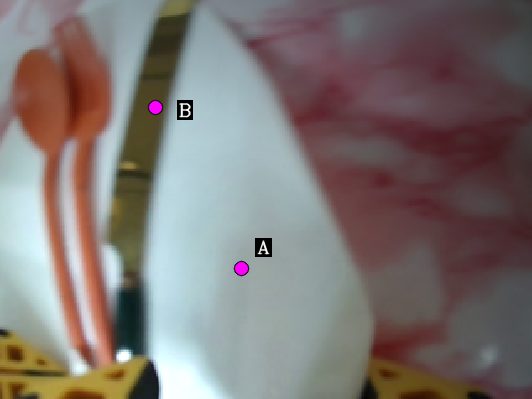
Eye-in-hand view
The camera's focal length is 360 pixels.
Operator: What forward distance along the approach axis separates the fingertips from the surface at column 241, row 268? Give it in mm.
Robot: 25
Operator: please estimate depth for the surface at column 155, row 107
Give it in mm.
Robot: 110
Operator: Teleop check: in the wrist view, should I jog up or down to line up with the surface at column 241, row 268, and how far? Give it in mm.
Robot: 22 up
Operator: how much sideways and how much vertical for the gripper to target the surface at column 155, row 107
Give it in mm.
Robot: 34 to the left and 62 up
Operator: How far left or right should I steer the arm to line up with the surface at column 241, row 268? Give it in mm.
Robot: 5 to the left
